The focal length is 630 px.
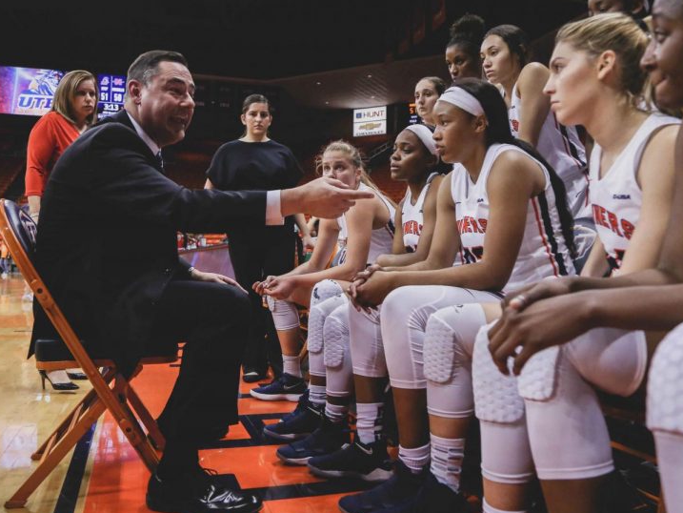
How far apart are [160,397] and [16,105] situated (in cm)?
1535

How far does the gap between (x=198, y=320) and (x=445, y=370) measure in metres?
0.79

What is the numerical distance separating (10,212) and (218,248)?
2992 mm

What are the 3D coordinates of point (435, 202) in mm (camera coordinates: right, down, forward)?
(385, -220, 2565)

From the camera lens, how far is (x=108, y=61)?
16144mm

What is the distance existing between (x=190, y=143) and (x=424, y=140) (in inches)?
741

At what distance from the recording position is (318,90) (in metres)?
18.3

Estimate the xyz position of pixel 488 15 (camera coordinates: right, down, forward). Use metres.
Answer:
(2.71, -4.44, 11.54)

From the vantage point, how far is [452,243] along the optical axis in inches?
90.9

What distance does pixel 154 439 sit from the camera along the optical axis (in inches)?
92.5

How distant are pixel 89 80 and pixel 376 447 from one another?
2.48m

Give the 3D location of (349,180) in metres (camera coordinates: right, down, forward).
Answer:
(0.04, -0.40, 3.27)

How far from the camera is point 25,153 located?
752 inches

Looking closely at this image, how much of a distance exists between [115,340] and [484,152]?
4.31 ft

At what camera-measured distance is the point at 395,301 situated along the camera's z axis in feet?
5.93

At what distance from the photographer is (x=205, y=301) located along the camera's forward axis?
191 cm

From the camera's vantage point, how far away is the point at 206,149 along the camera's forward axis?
69.0ft

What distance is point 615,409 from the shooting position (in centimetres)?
120

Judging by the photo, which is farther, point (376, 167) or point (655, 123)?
point (376, 167)

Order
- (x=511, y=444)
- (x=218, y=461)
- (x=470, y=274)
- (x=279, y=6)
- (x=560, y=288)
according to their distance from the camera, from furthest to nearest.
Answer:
1. (x=279, y=6)
2. (x=218, y=461)
3. (x=470, y=274)
4. (x=511, y=444)
5. (x=560, y=288)

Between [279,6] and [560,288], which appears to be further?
[279,6]

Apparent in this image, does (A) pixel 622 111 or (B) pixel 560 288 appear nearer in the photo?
(B) pixel 560 288

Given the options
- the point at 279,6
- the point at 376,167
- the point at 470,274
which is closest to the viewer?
the point at 470,274
